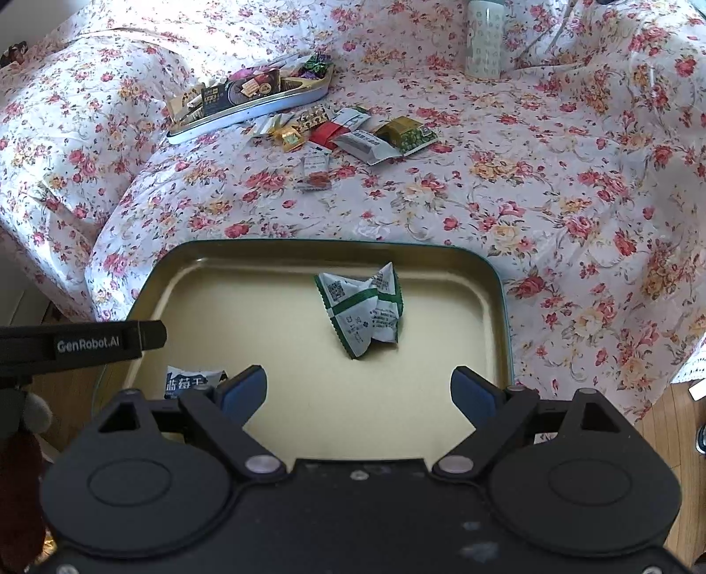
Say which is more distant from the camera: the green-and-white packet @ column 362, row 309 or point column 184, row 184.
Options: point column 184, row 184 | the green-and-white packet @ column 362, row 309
point column 184, row 184
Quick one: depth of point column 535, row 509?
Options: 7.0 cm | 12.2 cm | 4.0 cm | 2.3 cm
4.0 cm
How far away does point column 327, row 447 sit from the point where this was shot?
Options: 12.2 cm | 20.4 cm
20.4 cm
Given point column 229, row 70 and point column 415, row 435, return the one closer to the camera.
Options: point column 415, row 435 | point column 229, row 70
point column 415, row 435
